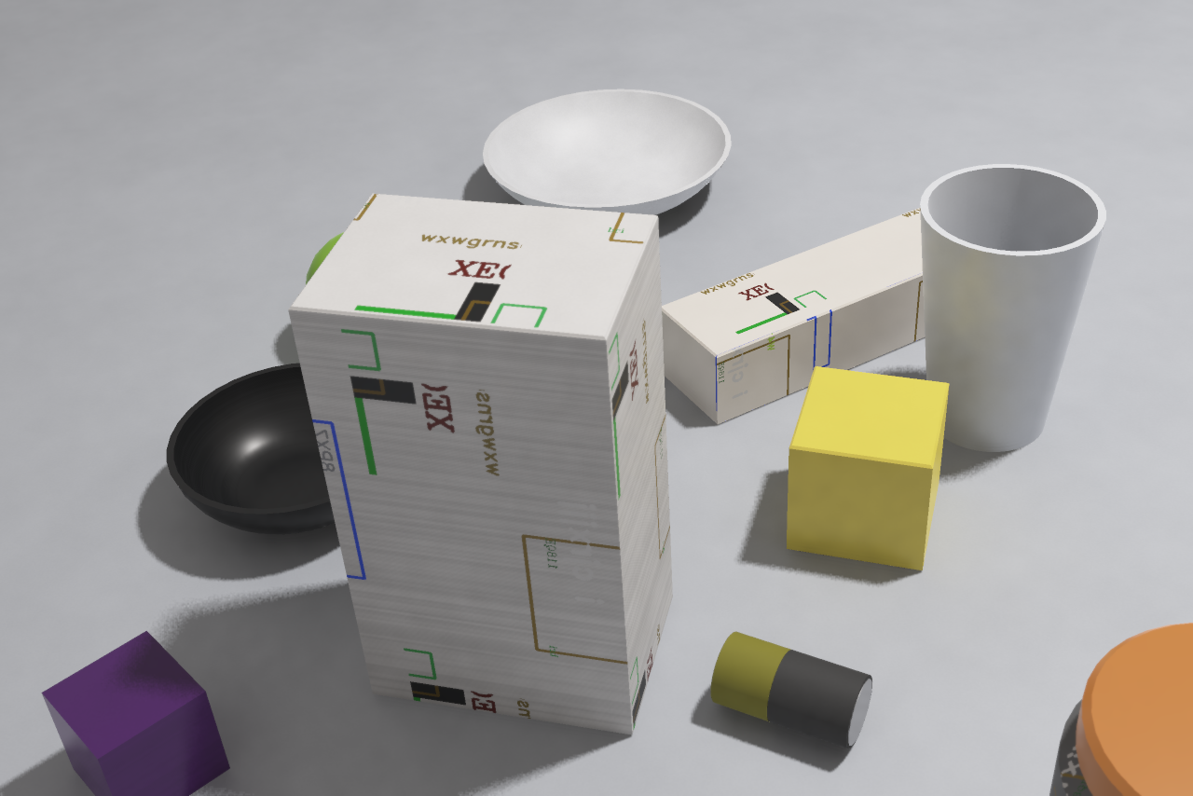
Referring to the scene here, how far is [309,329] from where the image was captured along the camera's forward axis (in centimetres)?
44.5

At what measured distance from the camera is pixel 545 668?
512 mm

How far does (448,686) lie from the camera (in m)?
0.530

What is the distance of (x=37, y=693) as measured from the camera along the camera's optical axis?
55.5 cm

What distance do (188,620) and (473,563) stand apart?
153 millimetres

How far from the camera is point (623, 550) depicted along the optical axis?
0.474 meters

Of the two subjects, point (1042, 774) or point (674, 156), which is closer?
point (1042, 774)

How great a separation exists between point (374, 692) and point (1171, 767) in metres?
0.290

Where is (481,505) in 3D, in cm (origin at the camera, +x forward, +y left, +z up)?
(47.2, 3.6, -3.4)

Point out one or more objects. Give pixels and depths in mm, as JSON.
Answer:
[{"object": "bowl", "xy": [608, 151], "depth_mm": 854}, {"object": "cube", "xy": [866, 467], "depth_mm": 555}]

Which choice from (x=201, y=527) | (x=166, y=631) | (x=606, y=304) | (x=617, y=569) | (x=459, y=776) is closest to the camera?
(x=606, y=304)

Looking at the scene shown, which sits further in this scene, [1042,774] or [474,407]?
[1042,774]

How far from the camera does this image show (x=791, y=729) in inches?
20.21

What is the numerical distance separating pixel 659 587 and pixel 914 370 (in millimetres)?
201

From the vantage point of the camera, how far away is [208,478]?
2.065 ft

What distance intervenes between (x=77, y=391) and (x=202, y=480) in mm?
120

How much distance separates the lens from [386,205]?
0.486 metres

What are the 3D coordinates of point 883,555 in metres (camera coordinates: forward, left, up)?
(0.578, -0.111, -0.061)
